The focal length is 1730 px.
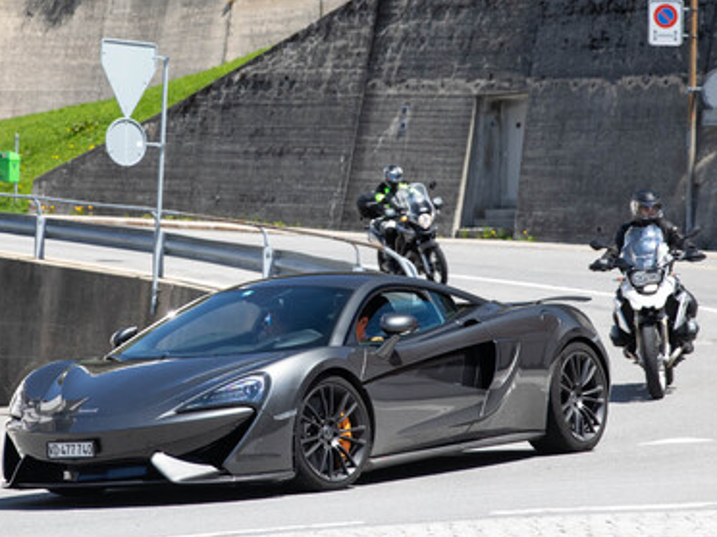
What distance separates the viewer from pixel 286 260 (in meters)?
19.9

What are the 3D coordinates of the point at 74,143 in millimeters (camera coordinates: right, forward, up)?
(-10839, 65521, 4776)

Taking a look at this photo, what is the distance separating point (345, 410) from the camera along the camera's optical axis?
33.0ft

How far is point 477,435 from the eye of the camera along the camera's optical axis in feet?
36.2

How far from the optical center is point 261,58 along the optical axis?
173ft

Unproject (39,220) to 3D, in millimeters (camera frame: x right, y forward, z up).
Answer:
(-4378, 23581, 659)

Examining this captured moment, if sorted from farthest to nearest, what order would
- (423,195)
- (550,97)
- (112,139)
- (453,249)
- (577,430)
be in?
(550,97) → (453,249) → (423,195) → (112,139) → (577,430)

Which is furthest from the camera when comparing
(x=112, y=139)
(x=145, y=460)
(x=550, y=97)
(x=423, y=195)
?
(x=550, y=97)

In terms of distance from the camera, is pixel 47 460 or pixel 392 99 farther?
pixel 392 99

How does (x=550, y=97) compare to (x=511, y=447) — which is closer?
(x=511, y=447)

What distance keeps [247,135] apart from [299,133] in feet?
6.03

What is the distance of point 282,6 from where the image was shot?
2812 inches

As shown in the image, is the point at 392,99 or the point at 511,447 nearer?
the point at 511,447

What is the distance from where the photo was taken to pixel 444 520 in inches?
338

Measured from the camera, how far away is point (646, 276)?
48.3 feet

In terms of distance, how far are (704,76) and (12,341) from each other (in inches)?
882

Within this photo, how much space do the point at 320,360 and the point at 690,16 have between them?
3285 cm

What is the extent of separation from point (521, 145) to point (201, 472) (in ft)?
124

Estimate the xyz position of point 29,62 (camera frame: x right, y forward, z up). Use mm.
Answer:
(-14848, 77452, 9322)

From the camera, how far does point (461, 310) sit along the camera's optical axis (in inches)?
445

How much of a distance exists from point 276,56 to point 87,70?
25441 mm

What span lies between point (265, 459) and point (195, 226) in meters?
32.8

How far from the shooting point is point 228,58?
72.5m
